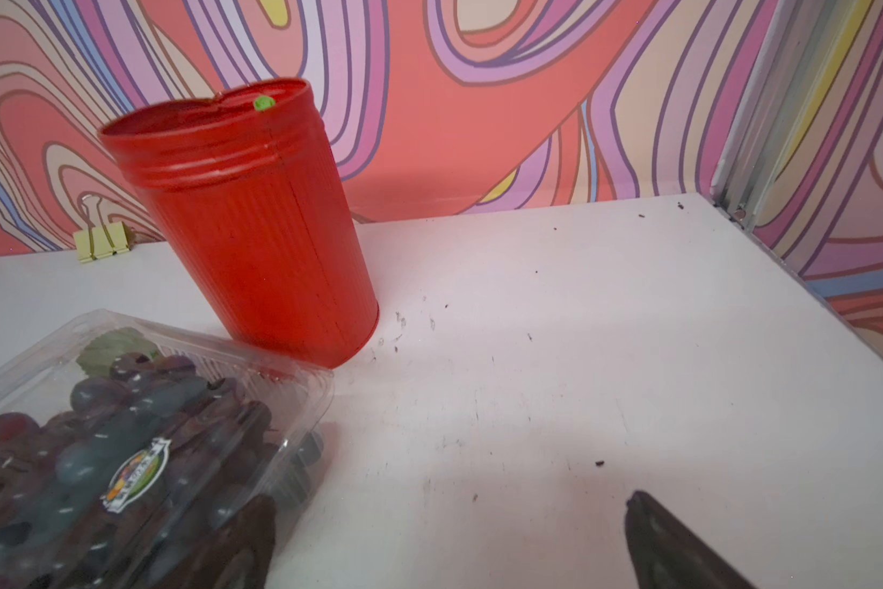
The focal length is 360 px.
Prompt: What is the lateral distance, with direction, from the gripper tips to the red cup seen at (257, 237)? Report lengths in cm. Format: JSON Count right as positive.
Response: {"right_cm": -11.0}

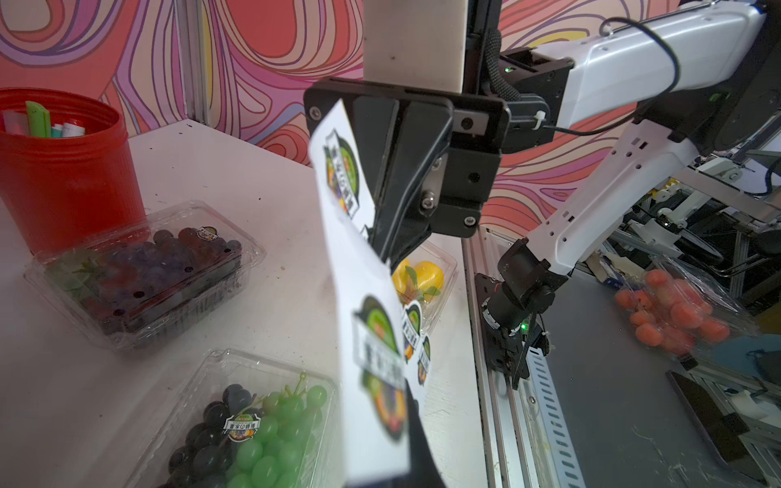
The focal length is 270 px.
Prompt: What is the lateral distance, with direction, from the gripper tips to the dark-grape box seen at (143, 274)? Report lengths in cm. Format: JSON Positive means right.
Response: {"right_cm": -25.0}

